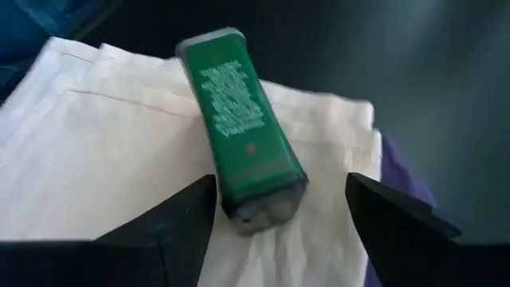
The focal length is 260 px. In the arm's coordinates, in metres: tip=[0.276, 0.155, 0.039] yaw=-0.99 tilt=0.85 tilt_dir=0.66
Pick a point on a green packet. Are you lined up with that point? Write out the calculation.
Green packet: at (263, 179)
Spot straight below the gripper: (280, 188)
Gap right in the picture ~ -0.007 m
Gap up in the picture ~ -0.003 m
Picture right, in the arm's axes = (cos(yaw), sin(yaw)) = (cos(-0.99), sin(-0.99)) = (0.549, -0.836)
Picture up, in the arm's axes = (-sin(yaw), cos(yaw)) = (0.836, 0.549)
Move = gap right * picture right + gap up * picture up = -0.007 * (0.549, -0.836) + (-0.003) * (0.836, 0.549) = (-0.006, 0.004) m
Goal = tip + move = (0.276, 0.155) + (-0.006, 0.004) = (0.270, 0.159) m
Length of the move = sqrt((-0.006)**2 + 0.004**2) = 0.007 m
Lined up (within 0.02 m)? 0.007 < 0.02, so yes
